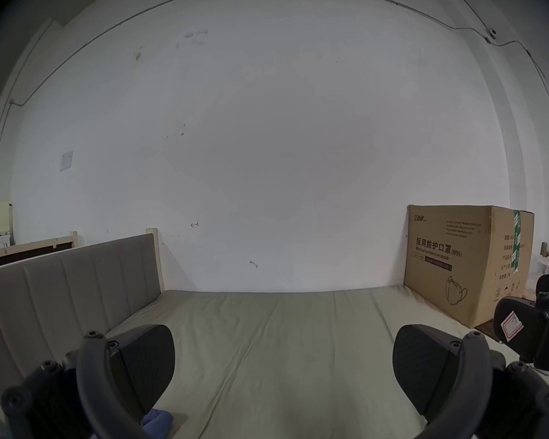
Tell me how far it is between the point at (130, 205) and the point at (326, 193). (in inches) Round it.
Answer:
About 48 inches.
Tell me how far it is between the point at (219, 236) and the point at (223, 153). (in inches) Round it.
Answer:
About 18 inches.
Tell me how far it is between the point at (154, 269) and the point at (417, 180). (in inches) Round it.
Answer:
About 66 inches.
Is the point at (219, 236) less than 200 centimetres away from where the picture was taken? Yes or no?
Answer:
yes
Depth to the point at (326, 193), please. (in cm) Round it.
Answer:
I'd estimate 105 centimetres.
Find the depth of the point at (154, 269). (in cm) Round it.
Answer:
About 100 centimetres.
